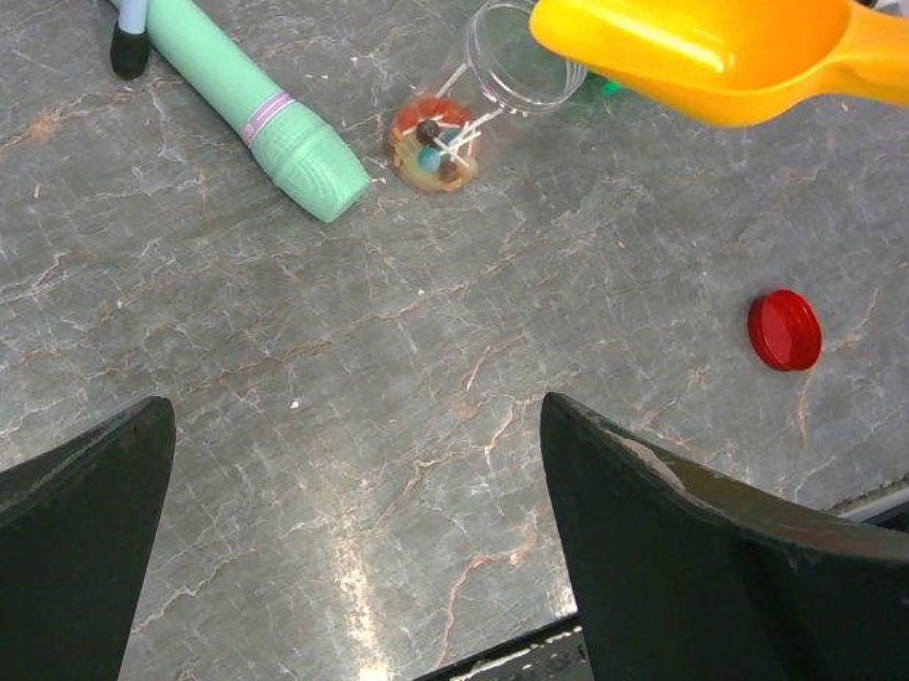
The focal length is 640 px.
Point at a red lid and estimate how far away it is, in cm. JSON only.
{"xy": [786, 336], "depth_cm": 48.9}
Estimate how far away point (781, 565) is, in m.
0.063
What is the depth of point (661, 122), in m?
0.499
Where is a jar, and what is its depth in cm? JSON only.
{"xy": [483, 97], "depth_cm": 32.0}
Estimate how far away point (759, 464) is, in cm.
46.2
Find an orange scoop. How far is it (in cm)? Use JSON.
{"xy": [730, 46], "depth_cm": 26.2}
